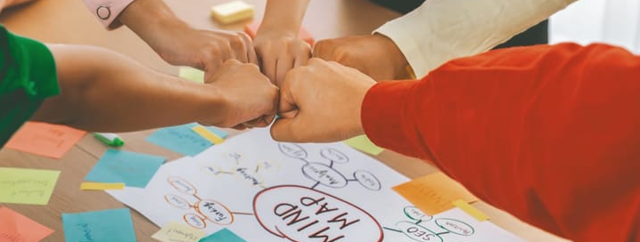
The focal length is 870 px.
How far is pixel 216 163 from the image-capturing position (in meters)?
1.07

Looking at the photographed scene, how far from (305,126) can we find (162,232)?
0.21 meters

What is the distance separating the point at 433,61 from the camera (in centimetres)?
120

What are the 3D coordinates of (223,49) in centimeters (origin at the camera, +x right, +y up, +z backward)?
(-13, 10, -117)

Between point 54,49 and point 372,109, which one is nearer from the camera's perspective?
point 54,49

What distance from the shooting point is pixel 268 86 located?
1.10m

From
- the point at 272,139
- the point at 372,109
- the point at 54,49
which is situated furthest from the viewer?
the point at 272,139

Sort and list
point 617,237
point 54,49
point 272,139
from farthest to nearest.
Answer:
1. point 272,139
2. point 54,49
3. point 617,237

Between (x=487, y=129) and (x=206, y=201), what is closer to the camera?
(x=487, y=129)

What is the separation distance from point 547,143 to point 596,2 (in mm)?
2063

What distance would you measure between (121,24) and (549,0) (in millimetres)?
608

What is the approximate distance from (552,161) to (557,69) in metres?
0.08

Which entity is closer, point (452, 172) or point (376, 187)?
point (452, 172)

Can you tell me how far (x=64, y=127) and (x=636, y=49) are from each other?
76.8 inches

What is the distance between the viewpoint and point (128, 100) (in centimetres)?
84

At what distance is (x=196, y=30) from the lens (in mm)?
1210

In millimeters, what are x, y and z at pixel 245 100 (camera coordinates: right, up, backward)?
(-89, 24, -1044)

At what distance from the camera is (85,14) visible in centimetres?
143

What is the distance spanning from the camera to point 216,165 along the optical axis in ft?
3.50

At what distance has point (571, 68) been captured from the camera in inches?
27.6

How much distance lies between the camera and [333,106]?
100 cm

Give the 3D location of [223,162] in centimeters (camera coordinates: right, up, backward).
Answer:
(-12, -5, -107)

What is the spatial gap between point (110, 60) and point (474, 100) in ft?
1.10
